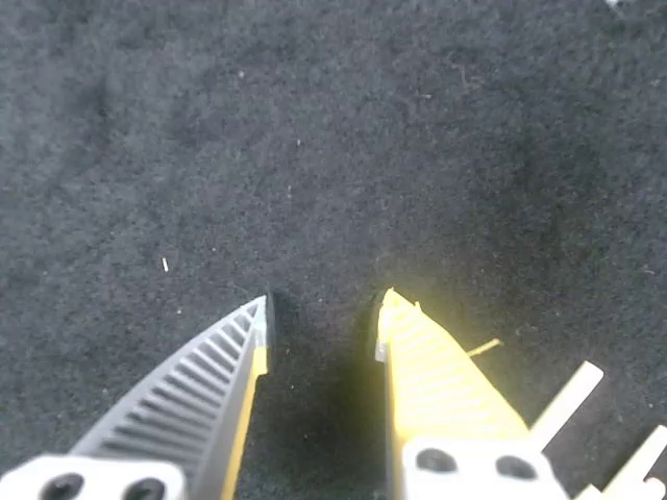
Q1. Depth of the spot at 57,446 from the viewer?
A: 2.4cm
B: 4.1cm
C: 12.7cm
D: 7.2cm
A1. C

Q2. how far away is the spot at 528,206 from the spot at 57,446
A: 37.9cm
B: 23.0cm
C: 14.0cm
A2. C

Q3. Find the distance between the spot at 367,27 and the spot at 475,241.
A: 6.0cm
B: 11.6cm
C: 3.1cm
D: 1.6cm
A3. A

Q4. how far between the spot at 77,259 and the spot at 299,99
A: 4.3cm
B: 6.7cm
A4. B

Q5. How far away from the viewer does the spot at 276,23 sit?
A: 1.3cm
B: 10.8cm
C: 2.7cm
D: 5.4cm
A5. B

Q6. What's the z-distance of the spot at 299,99 from the camera?
A: 21.1cm
B: 11.3cm
C: 3.2cm
D: 6.0cm
A6. B

Q7. Can you tell how far the spot at 475,241 is from the camera?
A: 19.5cm
B: 12.5cm
A7. B

Q8. Given 5.3cm, is the spot at 367,27 nearer the camera than that?
A: No
B: Yes
A8. A

